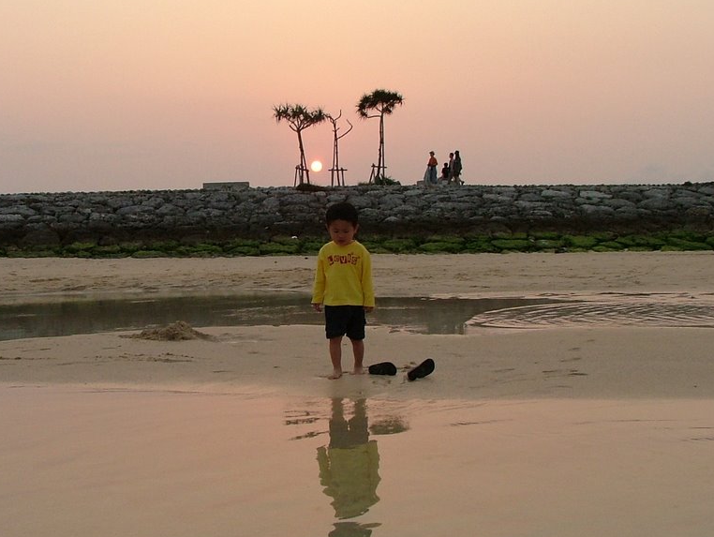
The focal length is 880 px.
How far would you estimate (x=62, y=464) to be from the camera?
3936 mm

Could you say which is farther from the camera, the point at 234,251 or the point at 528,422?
the point at 234,251

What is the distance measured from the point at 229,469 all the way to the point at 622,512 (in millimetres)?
1612

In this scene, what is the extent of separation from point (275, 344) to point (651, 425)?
428cm

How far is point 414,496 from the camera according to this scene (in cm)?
337

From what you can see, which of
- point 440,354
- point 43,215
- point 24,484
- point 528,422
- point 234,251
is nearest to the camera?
point 24,484

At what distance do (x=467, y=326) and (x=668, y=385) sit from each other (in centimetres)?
419

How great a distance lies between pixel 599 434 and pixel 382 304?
8572mm

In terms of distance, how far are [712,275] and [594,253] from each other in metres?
6.03

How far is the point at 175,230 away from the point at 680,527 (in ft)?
80.5

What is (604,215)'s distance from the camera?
1069 inches

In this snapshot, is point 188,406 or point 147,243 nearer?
point 188,406

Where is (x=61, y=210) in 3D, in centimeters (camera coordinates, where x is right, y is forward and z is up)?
(-954, 2810, 187)

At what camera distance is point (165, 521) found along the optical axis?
3.14m

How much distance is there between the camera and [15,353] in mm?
7548

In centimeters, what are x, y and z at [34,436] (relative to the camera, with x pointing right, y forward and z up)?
(-166, 449, -86)

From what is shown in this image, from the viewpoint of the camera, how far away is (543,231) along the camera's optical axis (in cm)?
2614

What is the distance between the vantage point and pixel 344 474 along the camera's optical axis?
12.2 ft

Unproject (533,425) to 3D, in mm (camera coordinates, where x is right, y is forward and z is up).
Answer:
(878, 4470, -784)

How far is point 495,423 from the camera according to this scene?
4568 millimetres

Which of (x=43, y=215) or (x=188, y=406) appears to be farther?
(x=43, y=215)

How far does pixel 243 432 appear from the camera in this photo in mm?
4512

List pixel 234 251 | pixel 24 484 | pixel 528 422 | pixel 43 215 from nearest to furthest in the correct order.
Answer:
pixel 24 484, pixel 528 422, pixel 234 251, pixel 43 215
